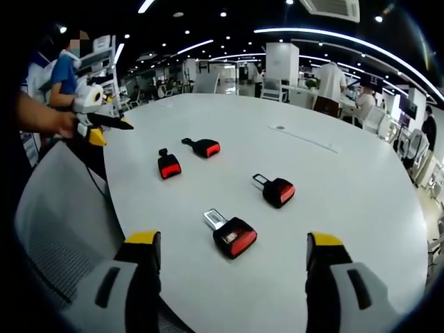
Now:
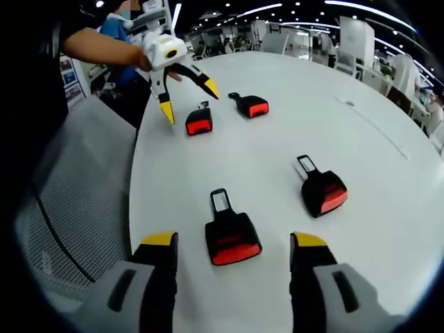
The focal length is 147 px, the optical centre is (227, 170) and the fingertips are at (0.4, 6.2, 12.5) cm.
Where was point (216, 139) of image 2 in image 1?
[186, 177]
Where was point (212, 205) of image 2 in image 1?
[207, 221]
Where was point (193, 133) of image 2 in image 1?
[166, 177]
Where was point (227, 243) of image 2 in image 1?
[234, 237]
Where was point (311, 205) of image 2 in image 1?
[273, 201]
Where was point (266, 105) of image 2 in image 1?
[218, 145]
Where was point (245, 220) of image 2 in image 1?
[239, 220]
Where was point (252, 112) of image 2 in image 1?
[209, 152]
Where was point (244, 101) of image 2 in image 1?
[199, 145]
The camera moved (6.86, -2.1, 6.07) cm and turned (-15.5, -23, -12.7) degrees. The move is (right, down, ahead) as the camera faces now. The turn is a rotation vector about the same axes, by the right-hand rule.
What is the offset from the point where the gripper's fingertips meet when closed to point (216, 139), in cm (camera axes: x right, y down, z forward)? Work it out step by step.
In image 1: (186, 177)
Lens distortion: small
Without the rotation = (186, 177) rotated by (15.5, 23, 12.7) degrees = (250, 134)
Disparity in x = 250 − 216 = 34 px
Pixels from centre = 250 − 227 = 23 px
Depth = (focal length × move right − pixels from centre × move ahead) ÷ disparity = (147 × 6.86 − 23 × 6.07) ÷ 34 = (1008.42 − 139.61) ÷ 34 = 868.81 ÷ 34 = 25.6 cm
Right of the camera ≈ -1.9 cm
Down from the camera ≈ -5.6 cm
Offset = (right, down, depth) − fingertips = (-1.9, -5.6, 25.6) − (0.4, 6.2, 12.5) = (-2.3, -11.8, 13.1) cm
Would closing now pinch that exact spot? no
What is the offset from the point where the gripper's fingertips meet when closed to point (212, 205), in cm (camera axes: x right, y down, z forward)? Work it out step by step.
In image 1: (207, 221)
Lens distortion: small
Without the rotation = (207, 221) rotated by (15.5, 23, 12.7) degrees = (260, 181)
Disparity in x = 260 − 212 = 48 px
Pixels from centre = 260 − 227 = 33 px
Depth = (focal length × move right − pixels from centre × move ahead) ÷ disparity = (147 × 6.86 − 33 × 6.07) ÷ 48 = (1008.42 − 200.31) ÷ 48 = 808.11 ÷ 48 = 16.8 cm
Right of the camera = (x − centre x) × depth ÷ focal length = (212 − 227) × 16.8 ÷ 147 = -1.7 cm
Down from the camera = (y − centre y) × depth ÷ focal length = (205 − 170) × 16.8 ÷ 147 = 4.0 cm
Offset = (right, down, depth) − fingertips = (-1.7, 4.0, 16.8) − (0.4, 6.2, 12.5) = (-2.1, -2.2, 4.3) cm
Would closing now pinch that exact spot? no
